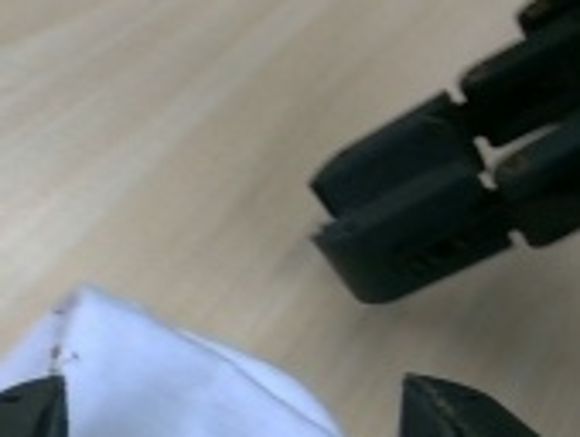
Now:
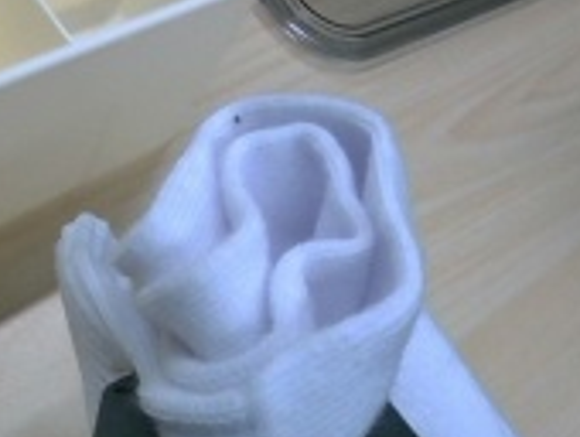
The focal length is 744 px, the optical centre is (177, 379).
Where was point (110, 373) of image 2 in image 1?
moved
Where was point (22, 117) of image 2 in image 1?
out of view
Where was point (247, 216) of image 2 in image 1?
out of view
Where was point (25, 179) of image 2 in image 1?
out of view
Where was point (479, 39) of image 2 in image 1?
out of view
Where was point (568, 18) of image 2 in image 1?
out of view
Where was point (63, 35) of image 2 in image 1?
out of view
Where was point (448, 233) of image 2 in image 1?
out of view
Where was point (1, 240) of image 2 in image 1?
out of view
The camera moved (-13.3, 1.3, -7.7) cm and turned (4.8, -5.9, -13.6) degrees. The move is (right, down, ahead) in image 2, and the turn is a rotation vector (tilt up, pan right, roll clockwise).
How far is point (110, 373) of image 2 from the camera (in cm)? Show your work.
Match in image 1: it moved, so can't triangulate
Depth by eye ≈ 10.4 cm
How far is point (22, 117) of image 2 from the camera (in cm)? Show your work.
Match in image 1: out of view, so can't triangulate
Depth by eye ≈ 16.3 cm
